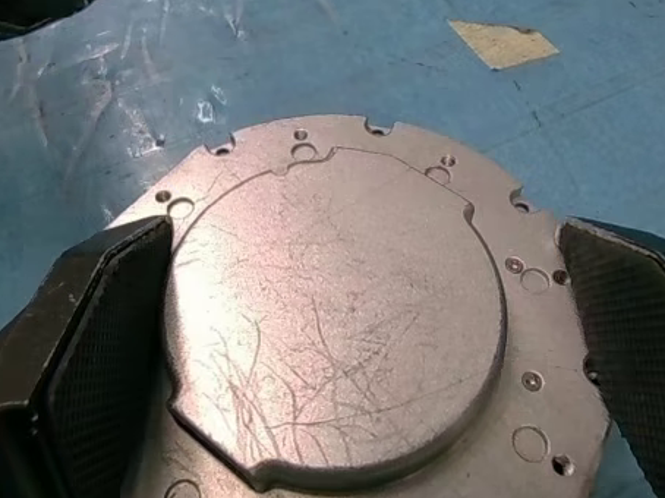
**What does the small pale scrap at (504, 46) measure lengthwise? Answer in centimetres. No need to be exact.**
~3 centimetres

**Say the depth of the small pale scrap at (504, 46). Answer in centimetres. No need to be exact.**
~19 centimetres

